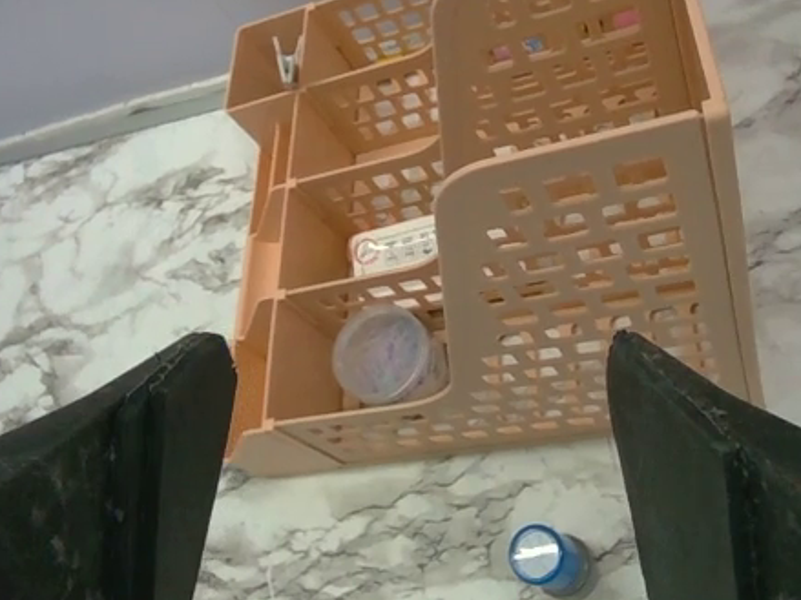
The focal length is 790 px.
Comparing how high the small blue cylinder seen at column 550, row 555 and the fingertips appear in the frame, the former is lower.
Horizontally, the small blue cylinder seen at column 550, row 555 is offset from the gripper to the right.
